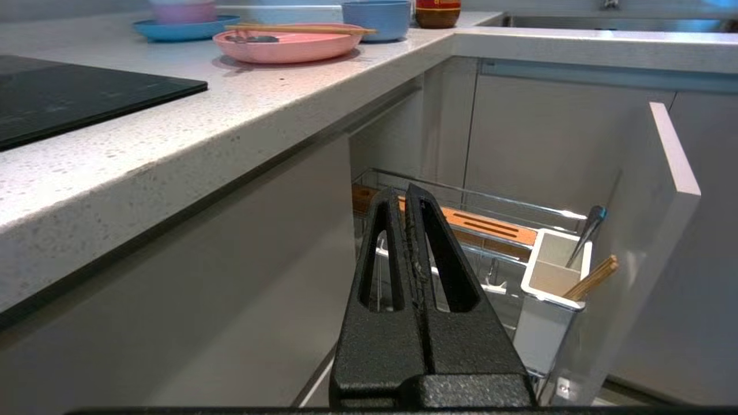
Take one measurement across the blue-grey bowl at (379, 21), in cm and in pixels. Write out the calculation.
Physical size ≈ 10.8 cm
Edges: (343, 21), (410, 21)
Size in pixels = 410 − 343 = 67 px
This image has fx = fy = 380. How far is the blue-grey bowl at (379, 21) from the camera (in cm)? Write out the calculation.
Depth = focal length × physical size / size in pixels = 380 × 10.8 / 67 = 61.3 cm
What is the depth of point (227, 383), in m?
0.386
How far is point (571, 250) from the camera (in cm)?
58.1
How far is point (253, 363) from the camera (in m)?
0.417
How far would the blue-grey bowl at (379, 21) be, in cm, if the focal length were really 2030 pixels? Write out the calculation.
Depth = focal length × physical size / size in pixels = 2030 × 10.8 / 67 = 327.2 cm
